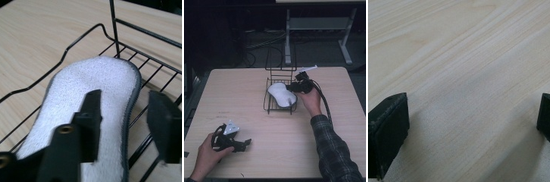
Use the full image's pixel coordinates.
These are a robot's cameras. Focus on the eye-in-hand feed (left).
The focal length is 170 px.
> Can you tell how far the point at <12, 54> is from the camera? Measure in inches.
12.1 in
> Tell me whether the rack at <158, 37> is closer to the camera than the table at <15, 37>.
yes
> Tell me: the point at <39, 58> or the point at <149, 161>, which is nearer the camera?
the point at <149, 161>
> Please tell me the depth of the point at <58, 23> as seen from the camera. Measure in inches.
13.0 in
